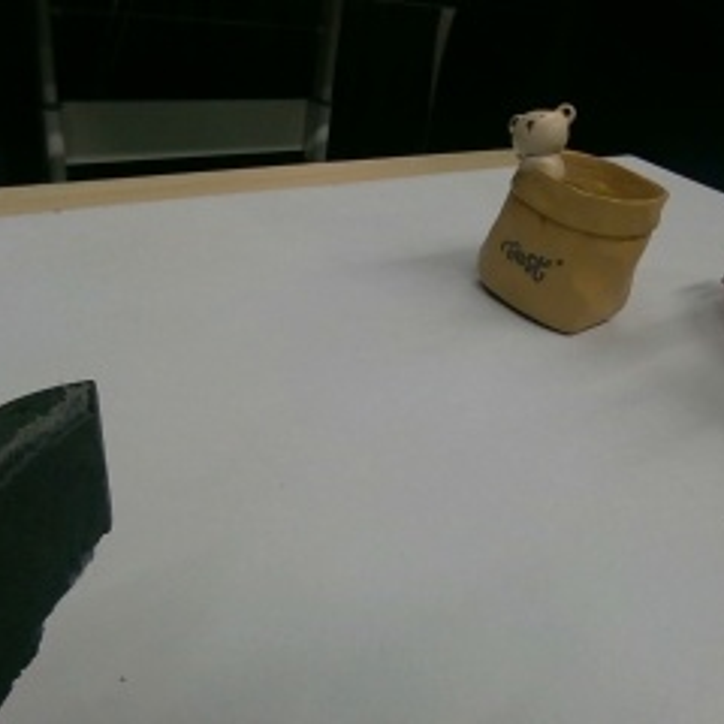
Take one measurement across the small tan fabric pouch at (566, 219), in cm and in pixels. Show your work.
Actual span: about 7.3 cm
Edge pixels: (506, 205), (647, 238)
Span in the image = sqrt((647 - 506)^2 + (238 - 205)^2) = 145 px
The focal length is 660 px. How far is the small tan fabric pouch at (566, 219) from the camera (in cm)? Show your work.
Depth = focal length * actual span / span in the image = 660 * 7.3 / 145 = 33.2 cm
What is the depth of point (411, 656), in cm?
18.4
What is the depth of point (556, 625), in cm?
20.0
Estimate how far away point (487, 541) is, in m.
0.224
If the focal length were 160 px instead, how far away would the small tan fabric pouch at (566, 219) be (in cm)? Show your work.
Depth = focal length * actual span / span in the image = 160 * 7.3 / 145 = 8.1 cm
